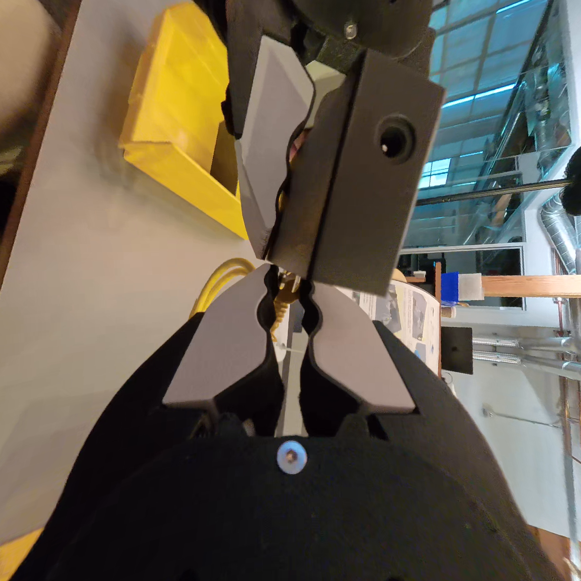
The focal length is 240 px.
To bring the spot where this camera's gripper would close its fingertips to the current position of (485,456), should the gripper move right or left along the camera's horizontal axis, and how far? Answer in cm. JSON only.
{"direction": "right", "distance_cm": 4.2}

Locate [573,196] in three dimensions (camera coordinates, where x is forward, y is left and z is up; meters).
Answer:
(1.480, -1.720, 0.572)

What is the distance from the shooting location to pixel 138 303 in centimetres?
33.4

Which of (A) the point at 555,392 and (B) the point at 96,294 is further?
(A) the point at 555,392

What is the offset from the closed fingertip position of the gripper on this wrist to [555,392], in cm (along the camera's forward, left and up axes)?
(332.2, -376.6, -146.2)

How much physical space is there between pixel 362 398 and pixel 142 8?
1.794 ft

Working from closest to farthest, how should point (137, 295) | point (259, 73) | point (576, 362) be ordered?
point (259, 73) → point (137, 295) → point (576, 362)

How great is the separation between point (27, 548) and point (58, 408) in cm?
11.8

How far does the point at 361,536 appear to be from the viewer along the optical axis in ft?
0.131

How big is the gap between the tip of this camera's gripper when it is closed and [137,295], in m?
0.282

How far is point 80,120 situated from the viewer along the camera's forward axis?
0.901 feet

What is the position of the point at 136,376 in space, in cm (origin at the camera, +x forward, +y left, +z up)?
(6.9, 4.4, -2.4)

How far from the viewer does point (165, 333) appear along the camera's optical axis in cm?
37.1

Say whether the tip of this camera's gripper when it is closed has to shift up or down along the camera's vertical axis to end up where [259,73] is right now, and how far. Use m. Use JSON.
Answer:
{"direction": "up", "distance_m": 0.082}

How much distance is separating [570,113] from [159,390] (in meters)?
4.187

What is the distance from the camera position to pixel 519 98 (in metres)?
4.274

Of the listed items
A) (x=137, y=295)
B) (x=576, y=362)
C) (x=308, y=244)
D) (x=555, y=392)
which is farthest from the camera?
(x=555, y=392)

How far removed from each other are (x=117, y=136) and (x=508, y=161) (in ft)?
18.165

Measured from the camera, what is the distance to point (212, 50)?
1.160 ft

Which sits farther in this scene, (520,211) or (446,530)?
(520,211)

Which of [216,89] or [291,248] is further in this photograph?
[216,89]

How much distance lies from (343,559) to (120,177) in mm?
402

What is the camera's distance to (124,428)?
0.057 m

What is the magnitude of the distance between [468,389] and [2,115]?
202.50 inches

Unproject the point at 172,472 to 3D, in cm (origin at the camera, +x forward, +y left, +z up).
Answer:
(4.7, 2.3, -3.5)

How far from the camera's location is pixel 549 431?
3429mm

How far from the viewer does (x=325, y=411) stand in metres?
0.074
